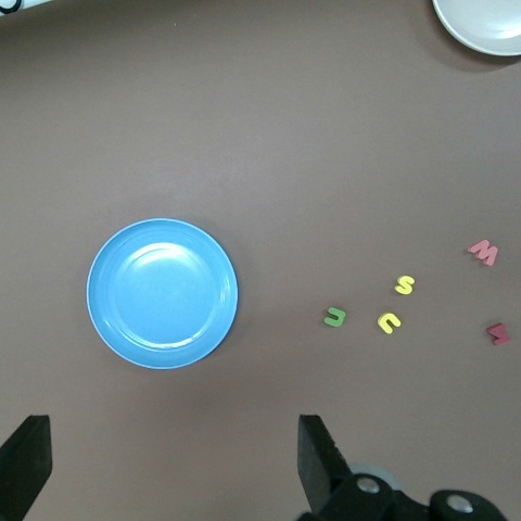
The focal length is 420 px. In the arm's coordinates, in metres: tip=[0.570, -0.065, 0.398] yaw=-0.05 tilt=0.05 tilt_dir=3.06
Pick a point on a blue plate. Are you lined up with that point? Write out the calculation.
Blue plate: at (161, 279)
Going straight down, the gripper lands at: (210, 285)
Gap right in the picture ≈ -0.067 m
Gap up in the picture ≈ 0.009 m
Picture right, in the arm's axes = (cos(yaw), sin(yaw)) = (cos(-0.05), sin(-0.05)) = (0.999, -0.050)
Picture up, in the arm's axes = (-sin(yaw), cos(yaw)) = (0.050, 0.999)
Move = gap right × picture right + gap up × picture up = -0.067 × (0.999, -0.050) + 0.009 × (0.050, 0.999) = (-0.066, 0.012) m
Goal = tip + move = (0.570, -0.065) + (-0.066, 0.012) = (0.504, -0.053) m
Length of the move = √((-0.066)² + 0.012²) = 0.067 m
Lined up (within 0.02 m)? 0.067 ≥ 0.02, so no
